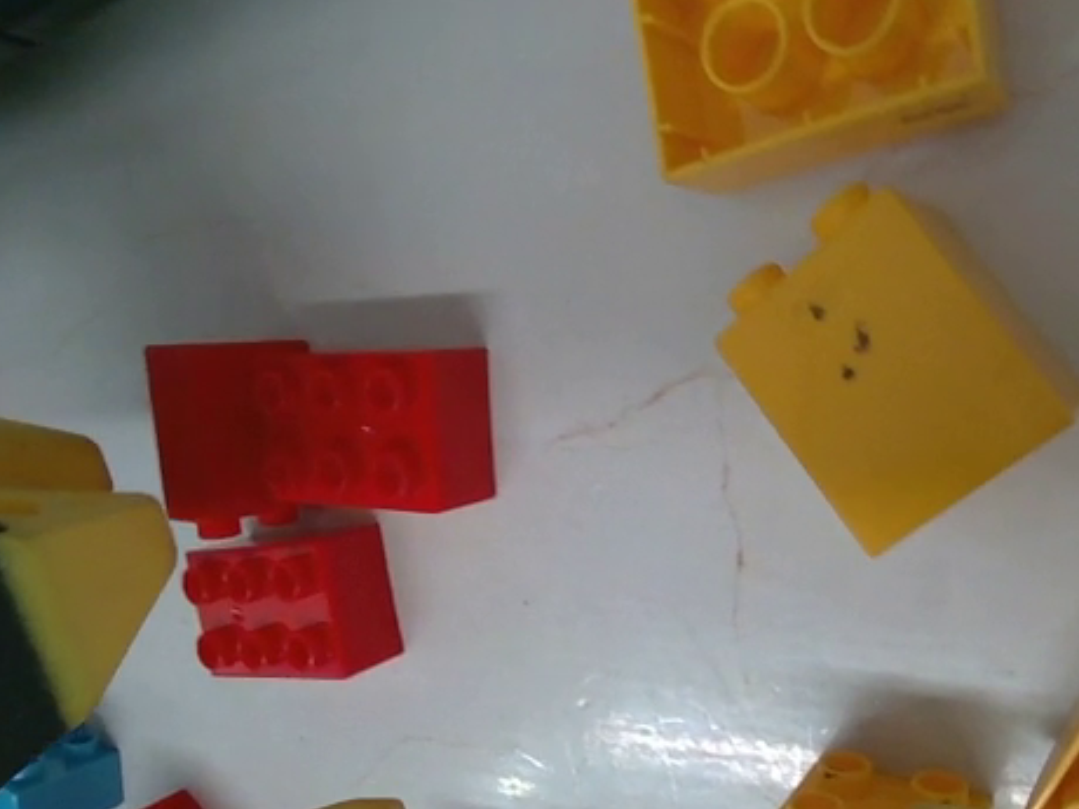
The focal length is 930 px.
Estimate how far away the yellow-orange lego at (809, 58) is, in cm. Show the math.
Physical size ≈ 4.9 cm
Edge pixels: (648, 80), (994, 34)
Size in the image = √((994 − 648)² + (80 − 34)²) = 349 px
Depth = focal length × physical size ÷ size in the image = 930 × 4.9 ÷ 349 = 13.1 cm
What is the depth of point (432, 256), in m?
0.19
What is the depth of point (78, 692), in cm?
14.6
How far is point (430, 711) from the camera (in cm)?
21.8
